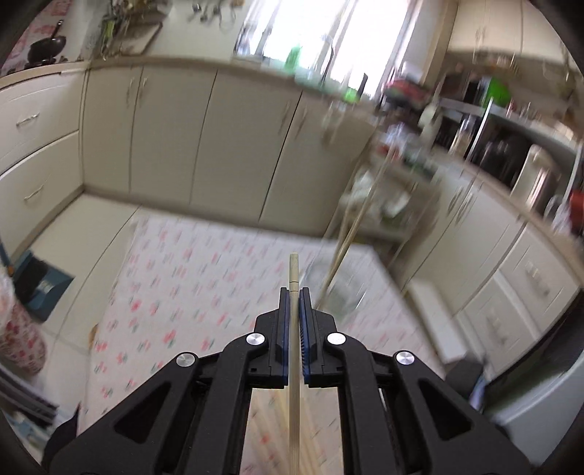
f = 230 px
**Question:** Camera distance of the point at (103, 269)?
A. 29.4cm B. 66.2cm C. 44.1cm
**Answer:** B

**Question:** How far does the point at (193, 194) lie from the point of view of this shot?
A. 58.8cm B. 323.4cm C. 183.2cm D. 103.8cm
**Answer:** D

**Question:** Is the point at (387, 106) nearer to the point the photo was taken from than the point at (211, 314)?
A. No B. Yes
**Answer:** A

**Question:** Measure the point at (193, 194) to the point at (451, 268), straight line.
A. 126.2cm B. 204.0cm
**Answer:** A

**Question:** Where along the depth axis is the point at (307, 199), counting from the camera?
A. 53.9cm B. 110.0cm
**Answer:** B

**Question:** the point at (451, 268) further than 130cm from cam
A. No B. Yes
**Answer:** A

